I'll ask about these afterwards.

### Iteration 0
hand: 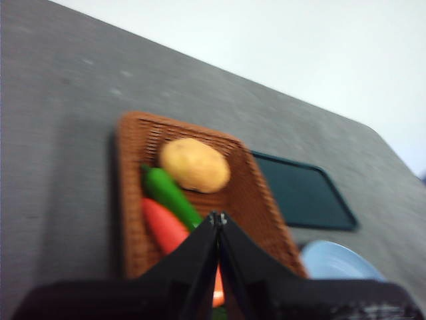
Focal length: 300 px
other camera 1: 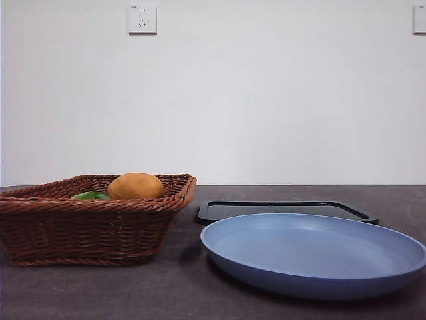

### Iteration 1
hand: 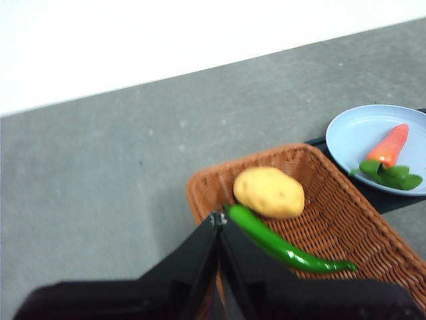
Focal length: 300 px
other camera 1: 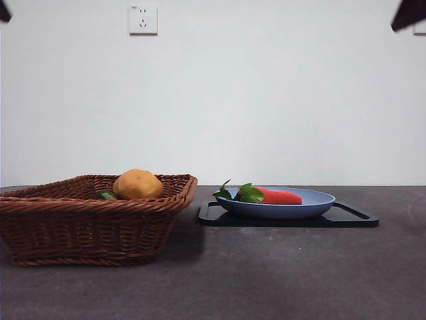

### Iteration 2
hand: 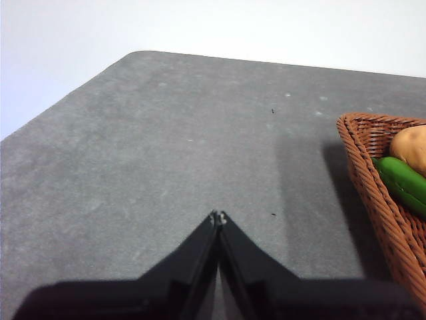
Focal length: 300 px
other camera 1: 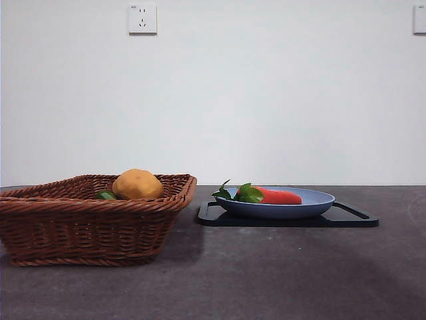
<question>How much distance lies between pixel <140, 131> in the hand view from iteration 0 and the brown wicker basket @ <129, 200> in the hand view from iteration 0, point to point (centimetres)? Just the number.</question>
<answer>12.9</answer>
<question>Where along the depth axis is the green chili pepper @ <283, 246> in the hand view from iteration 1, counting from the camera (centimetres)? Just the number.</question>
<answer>34.9</answer>
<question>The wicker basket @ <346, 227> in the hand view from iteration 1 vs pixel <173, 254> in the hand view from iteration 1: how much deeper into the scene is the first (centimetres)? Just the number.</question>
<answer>27.7</answer>
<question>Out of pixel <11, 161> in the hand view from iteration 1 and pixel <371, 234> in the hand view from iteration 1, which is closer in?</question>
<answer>pixel <371, 234> in the hand view from iteration 1</answer>
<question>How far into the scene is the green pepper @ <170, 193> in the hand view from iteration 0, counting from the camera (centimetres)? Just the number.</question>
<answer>34.3</answer>
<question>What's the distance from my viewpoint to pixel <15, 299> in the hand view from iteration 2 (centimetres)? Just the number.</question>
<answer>21.1</answer>
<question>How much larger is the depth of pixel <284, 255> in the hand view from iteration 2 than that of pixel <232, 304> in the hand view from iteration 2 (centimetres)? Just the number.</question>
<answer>16.5</answer>
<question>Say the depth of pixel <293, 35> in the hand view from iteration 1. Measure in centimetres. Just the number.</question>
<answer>74.8</answer>
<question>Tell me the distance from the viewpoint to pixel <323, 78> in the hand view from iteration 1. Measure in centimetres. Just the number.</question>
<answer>67.7</answer>
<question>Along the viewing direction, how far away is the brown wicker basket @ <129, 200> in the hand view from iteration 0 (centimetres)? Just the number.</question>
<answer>27.8</answer>
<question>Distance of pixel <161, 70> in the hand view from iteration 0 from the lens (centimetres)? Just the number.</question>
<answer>63.4</answer>
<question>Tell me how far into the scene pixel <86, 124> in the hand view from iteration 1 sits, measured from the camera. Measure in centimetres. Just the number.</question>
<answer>63.8</answer>
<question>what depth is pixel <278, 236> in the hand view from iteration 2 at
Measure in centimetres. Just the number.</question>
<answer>27.6</answer>
